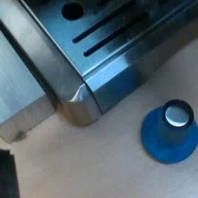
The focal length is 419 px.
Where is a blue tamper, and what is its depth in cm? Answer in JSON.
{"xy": [169, 132], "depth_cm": 31.5}
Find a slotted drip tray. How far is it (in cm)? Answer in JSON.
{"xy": [122, 27], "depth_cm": 35.1}
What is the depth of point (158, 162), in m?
0.37
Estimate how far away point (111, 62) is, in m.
0.34
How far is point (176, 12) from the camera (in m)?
0.36
